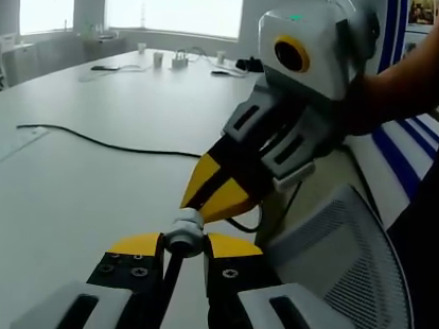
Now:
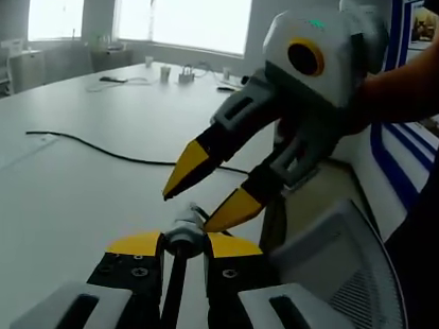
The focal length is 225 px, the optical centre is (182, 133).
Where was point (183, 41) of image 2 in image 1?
[177, 27]
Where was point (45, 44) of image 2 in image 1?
[37, 37]
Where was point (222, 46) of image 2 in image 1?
[215, 30]
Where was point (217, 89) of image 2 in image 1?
[212, 73]
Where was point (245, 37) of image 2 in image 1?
[239, 21]
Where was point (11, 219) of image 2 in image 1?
[4, 217]
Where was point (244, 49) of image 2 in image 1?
[238, 33]
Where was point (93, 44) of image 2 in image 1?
[86, 33]
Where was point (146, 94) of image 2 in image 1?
[140, 82]
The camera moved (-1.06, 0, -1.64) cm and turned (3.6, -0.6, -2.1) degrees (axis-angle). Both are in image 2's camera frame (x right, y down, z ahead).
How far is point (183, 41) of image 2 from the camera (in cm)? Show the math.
In image 1: (177, 27)
Lens distortion: too large to triangulate
Estimated depth ≈ 259.0 cm
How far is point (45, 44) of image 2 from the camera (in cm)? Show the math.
In image 1: (37, 37)
Lens distortion: too large to triangulate
Estimated depth ≈ 344.4 cm
